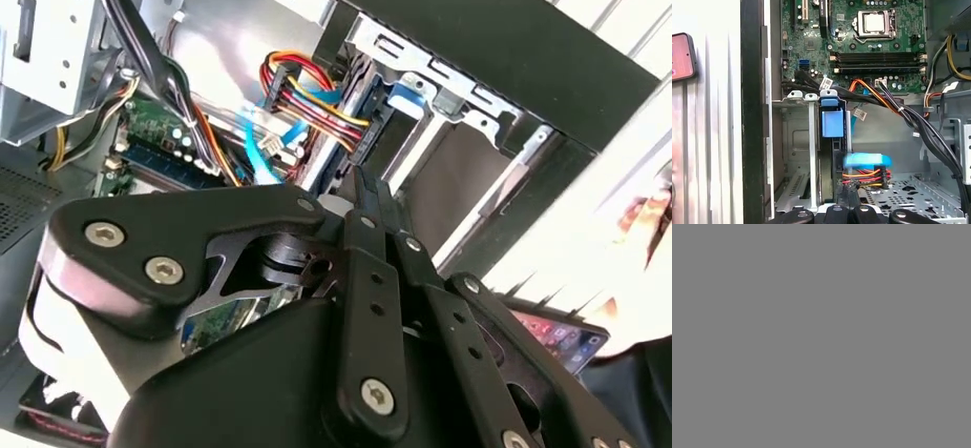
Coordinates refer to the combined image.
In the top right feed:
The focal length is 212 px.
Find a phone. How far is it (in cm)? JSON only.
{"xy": [677, 55], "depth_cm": 35.3}
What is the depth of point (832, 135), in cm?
21.2
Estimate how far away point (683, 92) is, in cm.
36.4
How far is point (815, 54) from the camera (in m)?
0.353
